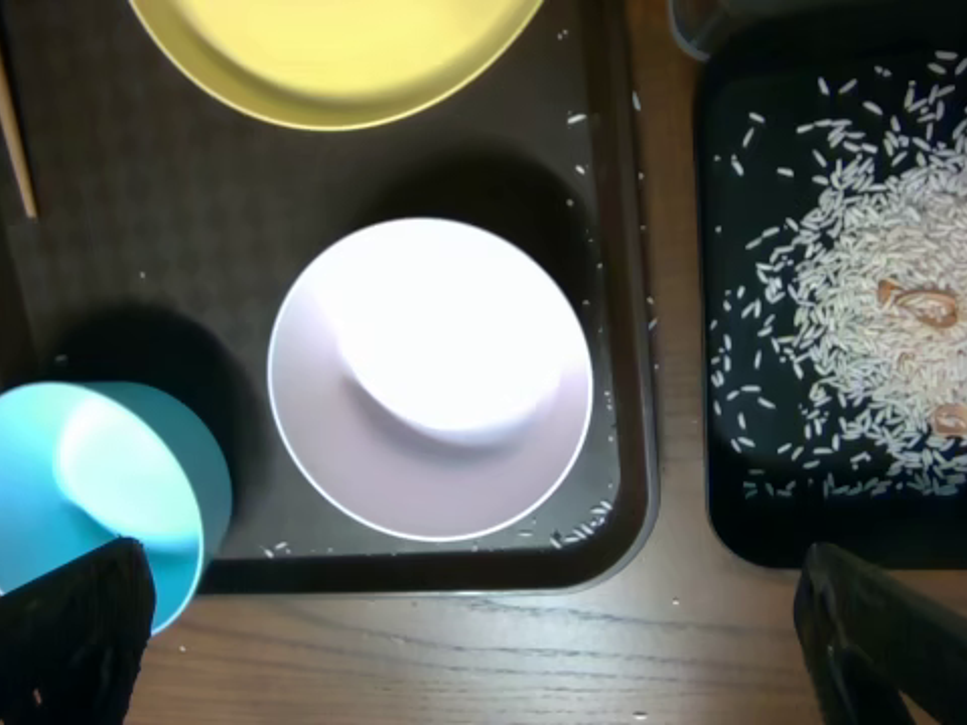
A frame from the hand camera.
TCP to the black tray near 196,198, side/vertical/depth components?
Left: 11.9 centimeters, up: 1.7 centimeters, forward: 21.6 centimeters
For the next grasp on the white bowl near 434,365, shift left or shift right?
Left
What is the forward (approach-axis) distance from the jaw tips to the white bowl near 434,365?
18.0 centimeters
Relative to the hand, does the yellow plate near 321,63 fall on the left or right?
Left
What is the forward (approach-axis) distance from the jaw tips to the light blue bowl near 89,460?
19.7 centimeters
State the lateral offset of the light blue bowl near 89,460 with respect to the gripper tips.
Left: 18.6 centimeters
From what the wrist cam shows, up or down to be dead-on the yellow plate?
Up
